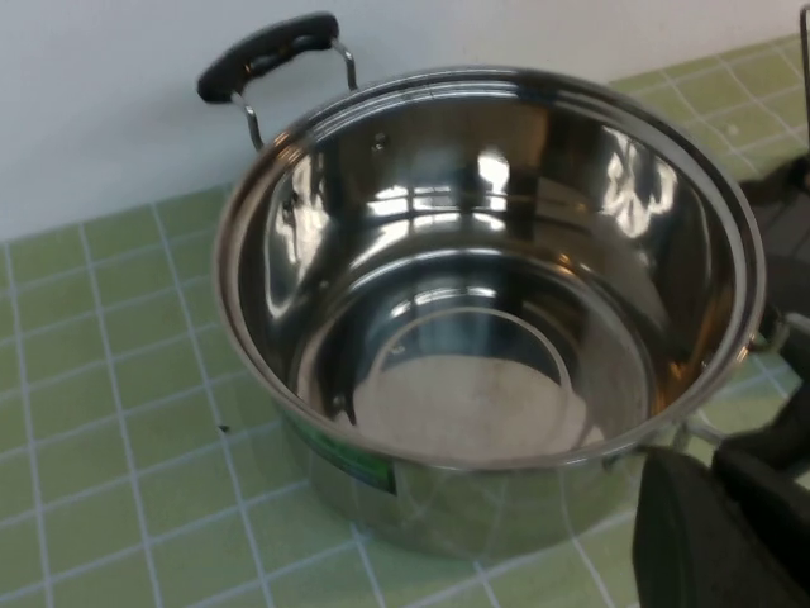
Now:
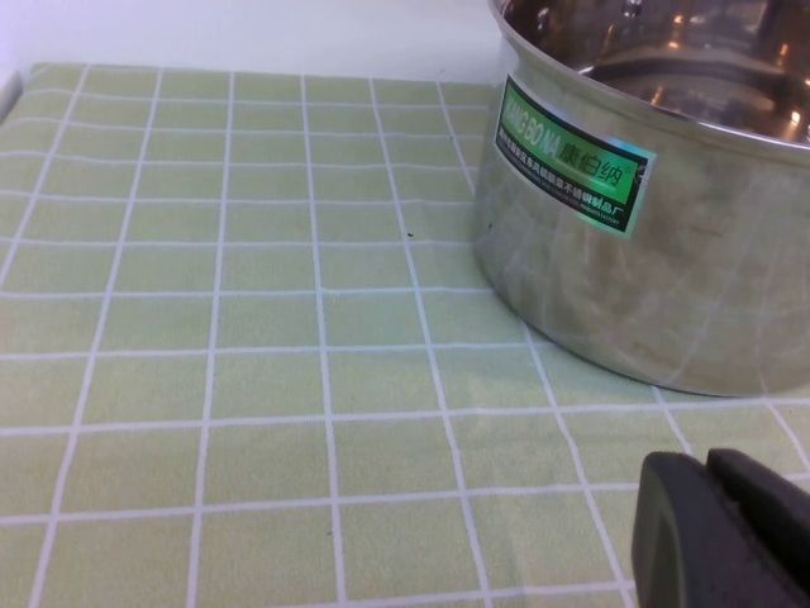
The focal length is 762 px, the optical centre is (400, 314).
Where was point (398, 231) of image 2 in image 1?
[213, 426]
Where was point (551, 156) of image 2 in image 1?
[312, 431]
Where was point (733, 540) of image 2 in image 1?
on the gripper
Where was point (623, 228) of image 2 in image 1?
[394, 493]
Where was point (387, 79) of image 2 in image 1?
[171, 197]
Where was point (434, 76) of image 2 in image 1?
[218, 181]
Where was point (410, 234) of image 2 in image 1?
[225, 428]
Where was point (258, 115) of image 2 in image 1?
[45, 301]
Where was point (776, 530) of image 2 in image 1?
on the gripper
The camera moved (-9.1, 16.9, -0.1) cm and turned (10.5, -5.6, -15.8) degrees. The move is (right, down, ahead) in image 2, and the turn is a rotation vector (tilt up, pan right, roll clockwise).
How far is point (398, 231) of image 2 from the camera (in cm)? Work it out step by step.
Match in image 1: (213, 426)
Lens distortion: small
Without the rotation = (213, 426) rotated by (-10.5, 5.6, 15.8) degrees = (241, 521)
Shift in y = 521 - 231 = 290 px
Pixels from centre = 521 - 314 = 207 px
Depth = (focal length × move down - pixels from centre × move ahead) / shift = (762 × 16.9 - 207 × (-0.1)) / 290 = (12877.8 - (-20.7)) / 290 = 12898.5 / 290 = 44.5 cm
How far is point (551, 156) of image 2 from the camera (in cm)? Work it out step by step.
Match in image 1: (312, 431)
Lens distortion: small
Without the rotation = (312, 431) rotated by (-10.5, 5.6, 15.8) degrees = (335, 557)
Shift in y = 557 - 156 = 401 px
Pixels from centre = 557 - 314 = 243 px
Depth = (focal length × move down - pixels from centre × move ahead) / shift = (762 × 16.9 - 243 × (-0.1)) / 401 = (12877.8 - (-24.3)) / 401 = 12902.1 / 401 = 32.2 cm
